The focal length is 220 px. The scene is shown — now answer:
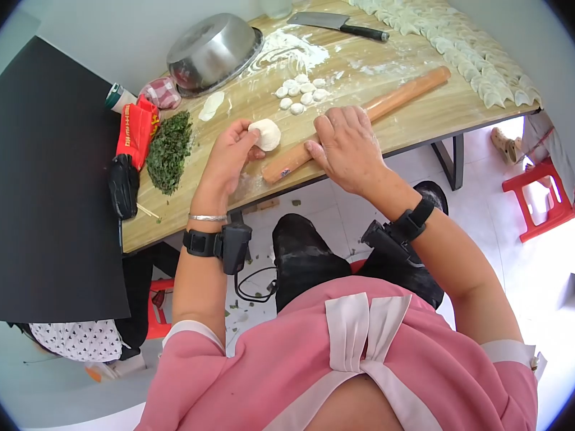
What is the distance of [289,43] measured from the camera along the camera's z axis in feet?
1.35

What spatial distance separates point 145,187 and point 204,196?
30.9 centimetres

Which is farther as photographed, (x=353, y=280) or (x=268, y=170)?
(x=353, y=280)

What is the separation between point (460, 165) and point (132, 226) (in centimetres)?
122.5

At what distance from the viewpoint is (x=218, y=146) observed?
0.30m

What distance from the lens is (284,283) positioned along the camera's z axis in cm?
50.5

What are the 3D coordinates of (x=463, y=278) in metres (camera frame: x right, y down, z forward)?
(0.227, 0.080, 0.209)

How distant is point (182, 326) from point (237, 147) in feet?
0.86

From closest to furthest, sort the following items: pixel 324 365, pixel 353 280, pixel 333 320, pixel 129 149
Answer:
1. pixel 324 365
2. pixel 333 320
3. pixel 353 280
4. pixel 129 149

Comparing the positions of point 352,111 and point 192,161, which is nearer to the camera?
point 352,111

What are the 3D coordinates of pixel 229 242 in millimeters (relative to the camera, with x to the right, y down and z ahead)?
(-80, 37, 298)

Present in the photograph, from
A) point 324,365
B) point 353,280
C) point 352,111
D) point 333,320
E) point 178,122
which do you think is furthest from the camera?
point 178,122

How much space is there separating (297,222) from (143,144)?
0.53m

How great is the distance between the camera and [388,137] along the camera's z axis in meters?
0.31

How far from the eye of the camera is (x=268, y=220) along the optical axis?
44.01 inches

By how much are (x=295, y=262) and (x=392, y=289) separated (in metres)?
0.25

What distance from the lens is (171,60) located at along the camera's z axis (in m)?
0.40

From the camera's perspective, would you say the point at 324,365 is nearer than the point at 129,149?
Yes

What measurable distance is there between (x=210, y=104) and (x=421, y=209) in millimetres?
477

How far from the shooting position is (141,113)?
1.403ft

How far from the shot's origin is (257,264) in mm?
1126

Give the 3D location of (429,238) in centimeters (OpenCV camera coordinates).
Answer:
(18.1, 3.0, 24.0)

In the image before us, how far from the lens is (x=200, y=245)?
0.29 m
